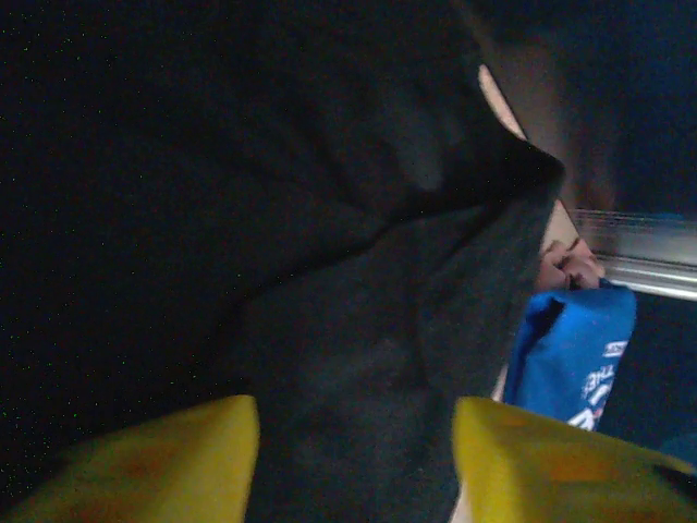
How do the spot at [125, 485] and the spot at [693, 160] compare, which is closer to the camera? spot at [125, 485]
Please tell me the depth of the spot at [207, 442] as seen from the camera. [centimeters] 6.9
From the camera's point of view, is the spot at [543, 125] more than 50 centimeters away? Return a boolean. false
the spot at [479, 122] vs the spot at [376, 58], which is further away spot at [479, 122]
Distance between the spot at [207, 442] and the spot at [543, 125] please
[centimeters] 25.2
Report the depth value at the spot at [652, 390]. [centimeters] 60.3
